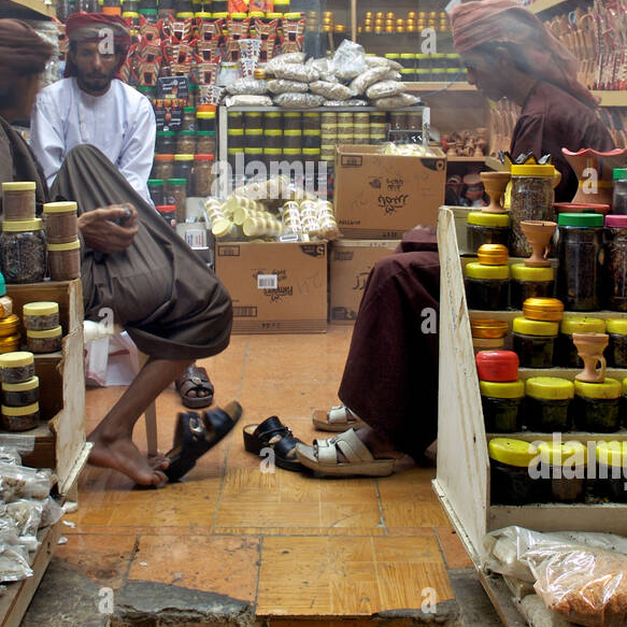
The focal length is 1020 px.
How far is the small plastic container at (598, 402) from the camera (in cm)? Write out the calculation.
Endpoints: (605, 378), (604, 432)
True size ≈ 10.6 cm
Size in the image = √((605 - 604)² + (432 - 378)²) = 54 px
Depth = focal length × true size / size in the image = 1020 × 10.6 / 54 = 200.2 cm
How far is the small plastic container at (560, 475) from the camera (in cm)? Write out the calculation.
Endpoints: (556, 441), (556, 502)
True size ≈ 11.5 cm
Size in the image = 502 - 441 = 61 px
Depth = focal length × true size / size in the image = 1020 × 11.5 / 61 = 192.3 cm
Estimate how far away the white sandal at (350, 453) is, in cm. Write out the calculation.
Endpoints: (297, 461), (394, 460)
True size ≈ 29.9 cm
Size in the image = √((394 - 297)² + (461 - 460)²) = 97 px
Depth = focal length × true size / size in the image = 1020 × 29.9 / 97 = 314.4 cm
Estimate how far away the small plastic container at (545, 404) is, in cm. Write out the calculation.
Endpoints: (548, 376), (548, 432)
True size ≈ 11.1 cm
Size in the image = 432 - 376 = 56 px
Depth = focal length × true size / size in the image = 1020 × 11.1 / 56 = 202.2 cm
